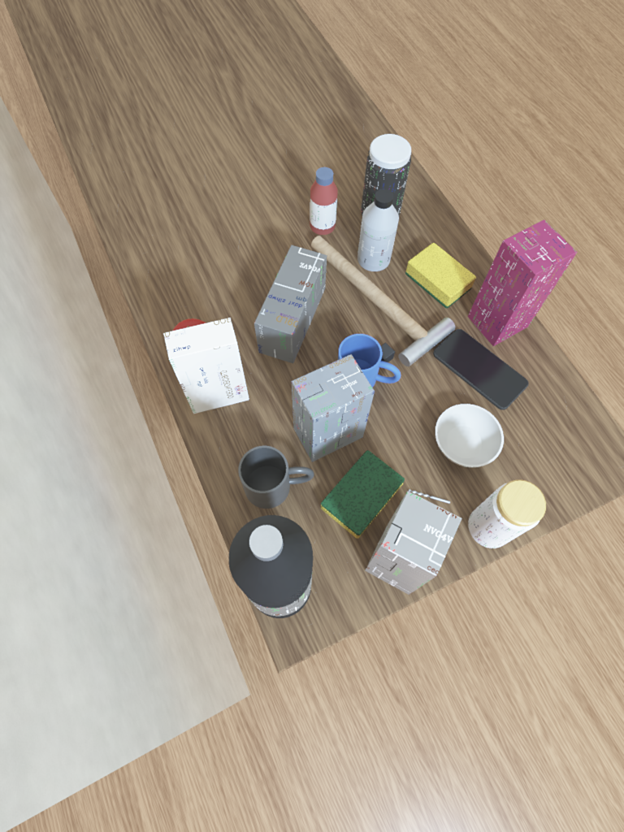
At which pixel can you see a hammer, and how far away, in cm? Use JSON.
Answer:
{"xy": [387, 306], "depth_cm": 95.6}

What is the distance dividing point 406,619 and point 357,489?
90.3cm

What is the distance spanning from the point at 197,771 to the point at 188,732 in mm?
92

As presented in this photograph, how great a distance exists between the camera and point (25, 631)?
1.255 ft

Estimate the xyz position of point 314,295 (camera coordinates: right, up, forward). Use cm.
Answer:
(0.5, 20.2, 92.6)

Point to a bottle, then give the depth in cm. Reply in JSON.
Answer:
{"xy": [378, 232], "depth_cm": 92.6}

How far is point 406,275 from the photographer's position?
1011 mm

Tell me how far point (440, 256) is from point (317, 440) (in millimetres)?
439

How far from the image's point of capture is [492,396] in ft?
2.965

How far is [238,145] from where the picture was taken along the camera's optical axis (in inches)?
45.09

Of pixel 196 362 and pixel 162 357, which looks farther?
pixel 162 357

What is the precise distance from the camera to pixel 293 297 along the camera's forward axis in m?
0.880

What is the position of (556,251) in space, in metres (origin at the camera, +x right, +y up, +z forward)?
(0.350, 0.236, 0.793)

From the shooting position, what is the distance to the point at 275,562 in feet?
1.711

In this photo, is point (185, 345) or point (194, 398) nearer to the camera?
point (185, 345)

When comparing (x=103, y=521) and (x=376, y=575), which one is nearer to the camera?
(x=103, y=521)

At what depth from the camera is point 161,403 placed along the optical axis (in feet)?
6.017

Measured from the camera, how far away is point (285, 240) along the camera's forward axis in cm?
104.4

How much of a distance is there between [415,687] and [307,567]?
3.719 ft
